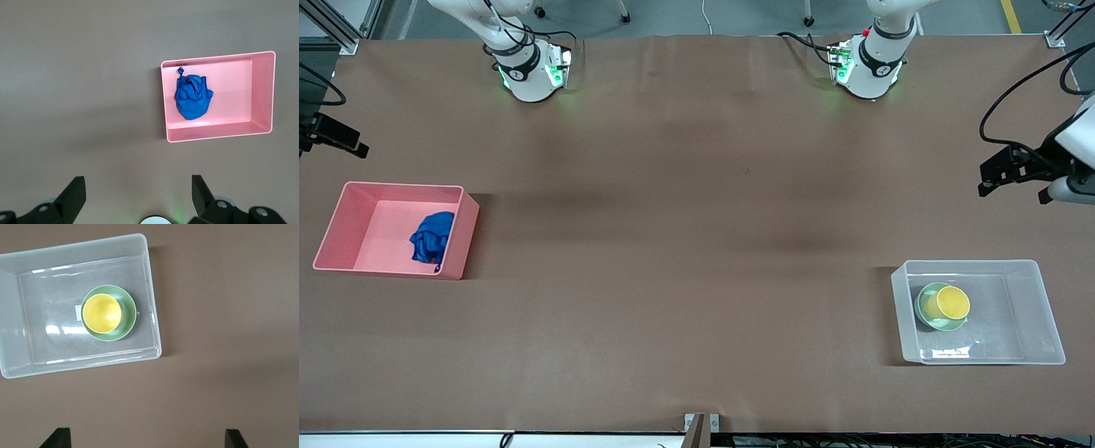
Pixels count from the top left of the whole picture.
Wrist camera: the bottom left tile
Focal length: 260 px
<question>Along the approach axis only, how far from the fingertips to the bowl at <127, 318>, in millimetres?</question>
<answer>Roughly 399 mm.</answer>
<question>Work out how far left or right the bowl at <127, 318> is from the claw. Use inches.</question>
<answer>2.7 in left.</answer>
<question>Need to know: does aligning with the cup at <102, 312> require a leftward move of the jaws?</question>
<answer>Yep.</answer>
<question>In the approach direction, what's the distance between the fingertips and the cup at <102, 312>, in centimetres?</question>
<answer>Roughly 38.4 cm.</answer>
